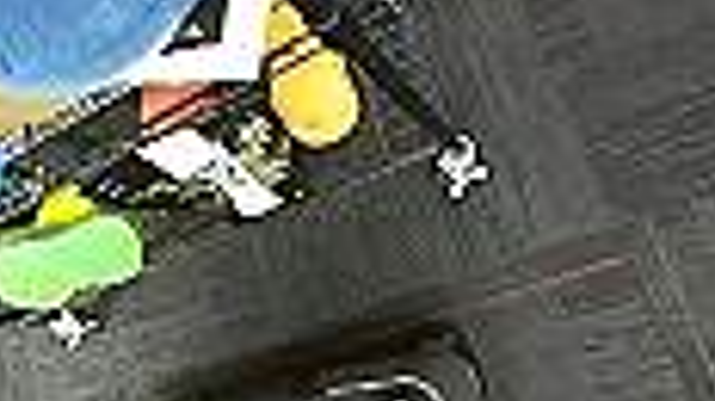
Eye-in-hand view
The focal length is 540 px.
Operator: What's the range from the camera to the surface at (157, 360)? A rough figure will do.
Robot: approx. 113 centimetres
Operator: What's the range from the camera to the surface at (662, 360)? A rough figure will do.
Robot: approx. 79 centimetres
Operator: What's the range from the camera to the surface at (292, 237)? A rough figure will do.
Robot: approx. 105 centimetres
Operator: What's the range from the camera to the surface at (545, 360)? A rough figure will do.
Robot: approx. 85 centimetres
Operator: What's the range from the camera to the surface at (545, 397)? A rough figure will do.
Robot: approx. 84 centimetres
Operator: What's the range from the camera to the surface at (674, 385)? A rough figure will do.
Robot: approx. 78 centimetres
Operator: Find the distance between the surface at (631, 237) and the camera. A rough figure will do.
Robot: approx. 83 centimetres
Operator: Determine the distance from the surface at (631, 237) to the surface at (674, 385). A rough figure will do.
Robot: approx. 22 centimetres
